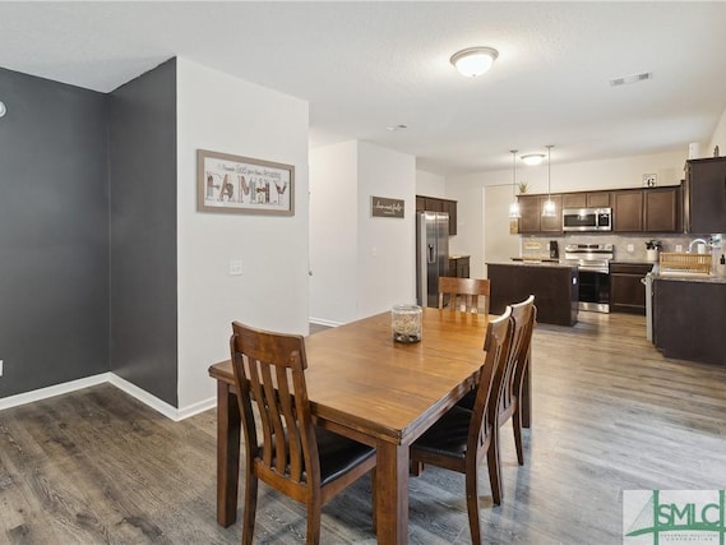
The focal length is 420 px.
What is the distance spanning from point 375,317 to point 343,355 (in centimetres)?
86

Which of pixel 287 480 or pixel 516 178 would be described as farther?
pixel 516 178

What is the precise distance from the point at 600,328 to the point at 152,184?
5.58 metres

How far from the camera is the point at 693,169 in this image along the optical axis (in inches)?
159

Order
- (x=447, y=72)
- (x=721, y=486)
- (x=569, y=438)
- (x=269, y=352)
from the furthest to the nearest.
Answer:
(x=447, y=72) > (x=569, y=438) > (x=721, y=486) > (x=269, y=352)

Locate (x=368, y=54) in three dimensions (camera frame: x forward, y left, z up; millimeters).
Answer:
(2933, -32, 1520)

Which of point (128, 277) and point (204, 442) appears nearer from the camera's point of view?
point (204, 442)

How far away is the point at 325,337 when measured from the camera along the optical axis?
2288mm

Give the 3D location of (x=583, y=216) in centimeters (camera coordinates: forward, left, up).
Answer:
(726, -371, 95)

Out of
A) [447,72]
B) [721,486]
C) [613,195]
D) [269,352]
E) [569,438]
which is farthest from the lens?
[613,195]

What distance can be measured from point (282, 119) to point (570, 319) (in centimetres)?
448

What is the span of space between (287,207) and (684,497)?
10.5 ft

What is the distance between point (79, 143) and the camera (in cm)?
339

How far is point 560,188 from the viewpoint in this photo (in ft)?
25.3

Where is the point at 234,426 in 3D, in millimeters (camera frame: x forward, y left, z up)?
(1815, 565, -674)

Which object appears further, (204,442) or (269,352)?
(204,442)

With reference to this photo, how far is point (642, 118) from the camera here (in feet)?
15.4

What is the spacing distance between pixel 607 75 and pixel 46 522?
4608mm

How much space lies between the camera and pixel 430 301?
697 centimetres

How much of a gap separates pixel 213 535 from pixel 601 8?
3.36 metres

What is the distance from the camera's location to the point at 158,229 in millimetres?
3035

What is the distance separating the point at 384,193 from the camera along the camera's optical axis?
6.02m

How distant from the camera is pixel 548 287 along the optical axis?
5.83 meters
